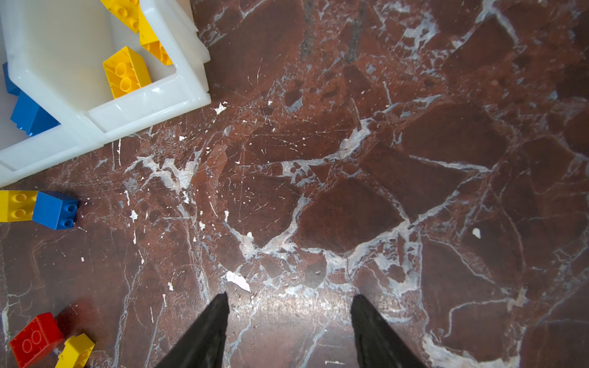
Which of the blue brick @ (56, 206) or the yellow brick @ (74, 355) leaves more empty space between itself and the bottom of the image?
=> the blue brick
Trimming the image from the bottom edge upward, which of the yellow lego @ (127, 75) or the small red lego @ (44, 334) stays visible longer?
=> the yellow lego
